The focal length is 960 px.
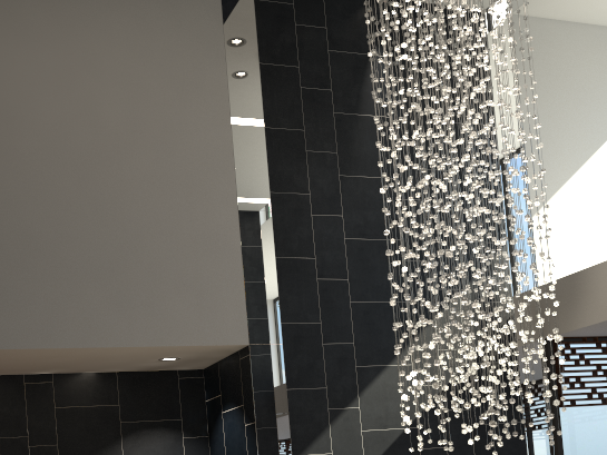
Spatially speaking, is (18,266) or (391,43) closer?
(18,266)

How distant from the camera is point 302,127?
8656 millimetres

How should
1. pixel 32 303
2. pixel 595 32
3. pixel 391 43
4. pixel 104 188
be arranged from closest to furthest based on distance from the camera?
pixel 32 303, pixel 104 188, pixel 391 43, pixel 595 32

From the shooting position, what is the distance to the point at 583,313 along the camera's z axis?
8.57m

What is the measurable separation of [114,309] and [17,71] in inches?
77.0

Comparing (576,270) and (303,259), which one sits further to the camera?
(576,270)

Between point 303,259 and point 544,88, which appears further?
point 544,88

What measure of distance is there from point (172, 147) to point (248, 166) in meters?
0.66

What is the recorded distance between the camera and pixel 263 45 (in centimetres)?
873

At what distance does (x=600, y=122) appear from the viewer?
10.0 meters

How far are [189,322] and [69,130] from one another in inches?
68.7

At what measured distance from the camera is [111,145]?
792 cm

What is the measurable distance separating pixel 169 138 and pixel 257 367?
78.2 inches

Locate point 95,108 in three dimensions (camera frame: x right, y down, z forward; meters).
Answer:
(-1.65, -0.91, 7.96)

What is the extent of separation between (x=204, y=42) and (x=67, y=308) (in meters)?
2.58

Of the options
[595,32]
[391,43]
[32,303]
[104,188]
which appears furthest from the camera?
[595,32]

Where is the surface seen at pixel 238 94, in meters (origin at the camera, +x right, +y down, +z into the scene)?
(-0.55, -1.08, 8.50)

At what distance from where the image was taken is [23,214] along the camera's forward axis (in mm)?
7483

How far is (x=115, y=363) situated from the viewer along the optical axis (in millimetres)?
8207

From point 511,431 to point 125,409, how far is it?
354cm

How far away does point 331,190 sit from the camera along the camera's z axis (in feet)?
28.2

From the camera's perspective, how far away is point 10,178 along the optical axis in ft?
24.7

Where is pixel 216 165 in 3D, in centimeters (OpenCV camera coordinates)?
(-72, -49, 824)
